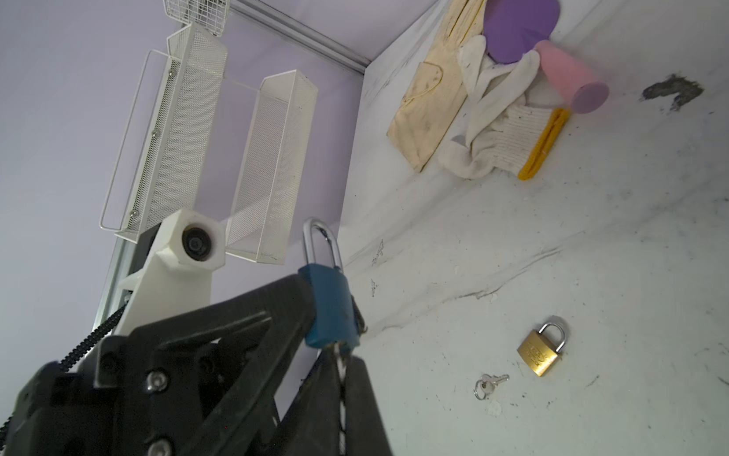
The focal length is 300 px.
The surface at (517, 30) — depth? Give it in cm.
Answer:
34.0 cm
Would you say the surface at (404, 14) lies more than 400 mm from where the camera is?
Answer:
Yes
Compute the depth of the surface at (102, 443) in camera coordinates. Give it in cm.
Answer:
9.8 cm
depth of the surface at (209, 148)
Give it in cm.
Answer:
56.7 cm
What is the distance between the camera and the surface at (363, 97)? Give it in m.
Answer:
0.688 m
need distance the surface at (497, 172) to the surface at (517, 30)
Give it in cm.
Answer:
15.5 cm
